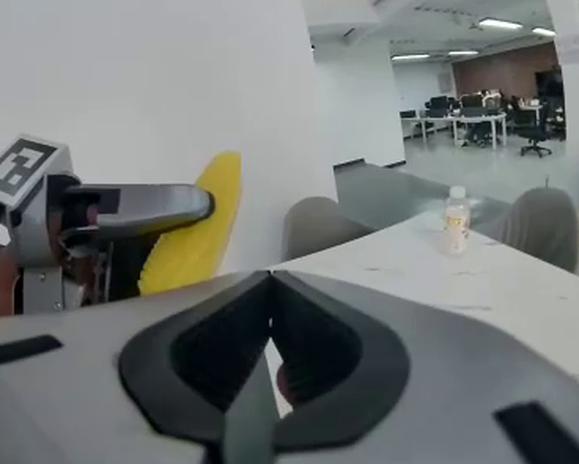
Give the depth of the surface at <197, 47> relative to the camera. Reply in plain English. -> About 102.6 centimeters.
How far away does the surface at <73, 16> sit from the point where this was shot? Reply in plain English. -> It's about 68.4 centimeters away.
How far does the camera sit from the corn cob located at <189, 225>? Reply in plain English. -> It's 17.4 centimeters away.
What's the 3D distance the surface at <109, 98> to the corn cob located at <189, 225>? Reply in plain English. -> I get 145.9 centimeters.
